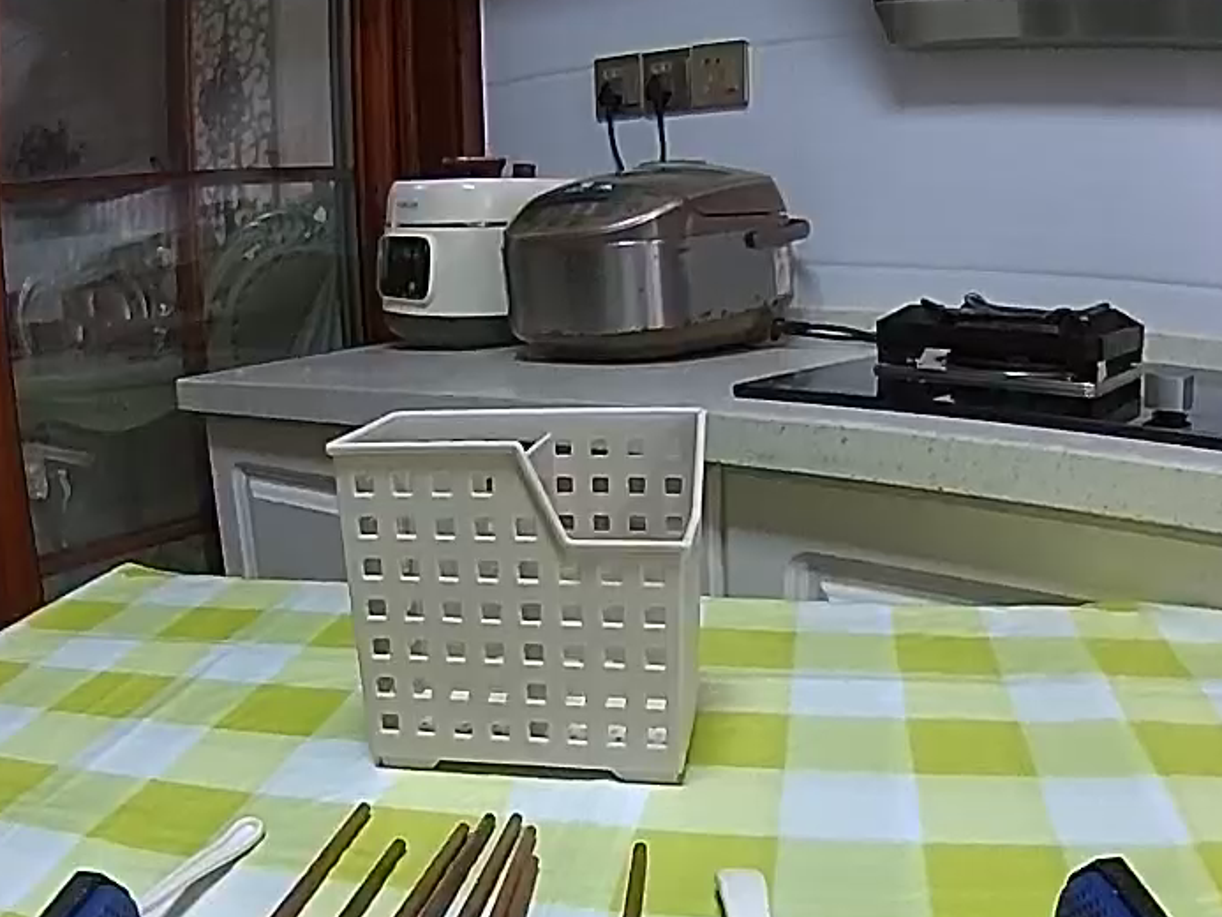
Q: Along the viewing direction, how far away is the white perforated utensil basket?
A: It's roughly 43.7 cm from the lens.
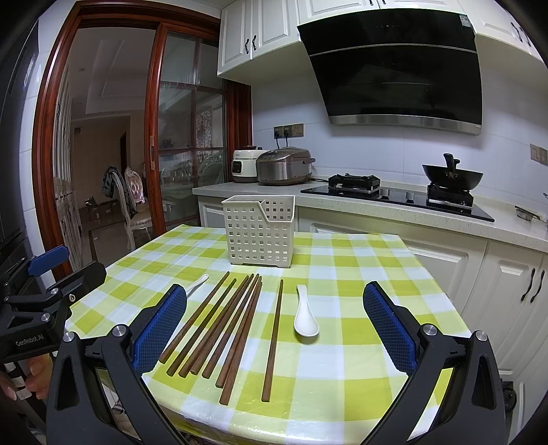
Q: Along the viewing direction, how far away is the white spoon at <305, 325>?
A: It's roughly 27.2 cm from the lens.
